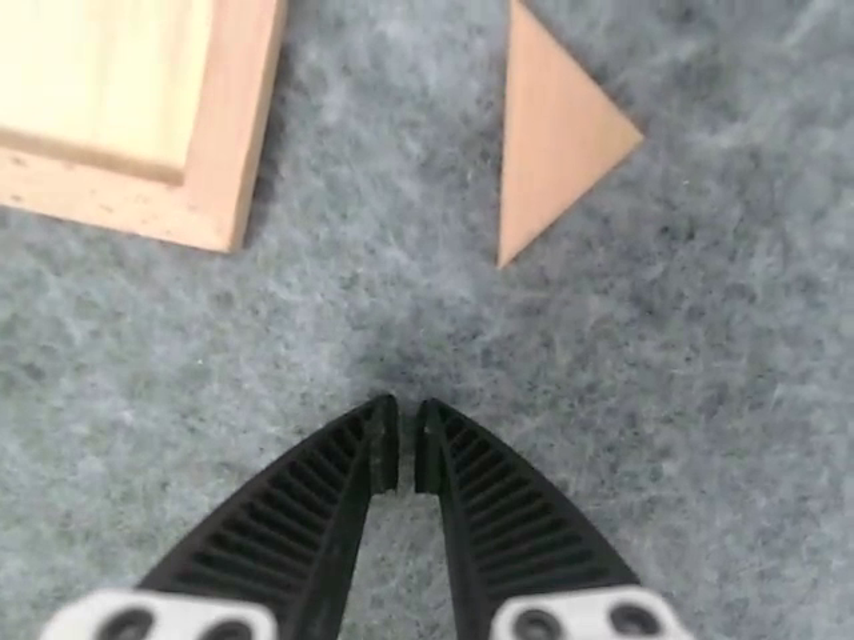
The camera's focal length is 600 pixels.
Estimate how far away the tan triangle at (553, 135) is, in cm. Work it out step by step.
Physical size ~ 2.5 cm
Endpoints: (503, 133), (643, 139)
Size in the image = sqrt((643 - 503)**2 + (139 - 133)**2) = 140 px
Distance = focal length * physical size / size in the image = 600 * 2.5 / 140 = 10.7 cm
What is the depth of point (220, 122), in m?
0.10
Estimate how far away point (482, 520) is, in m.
0.09
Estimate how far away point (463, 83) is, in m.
0.12
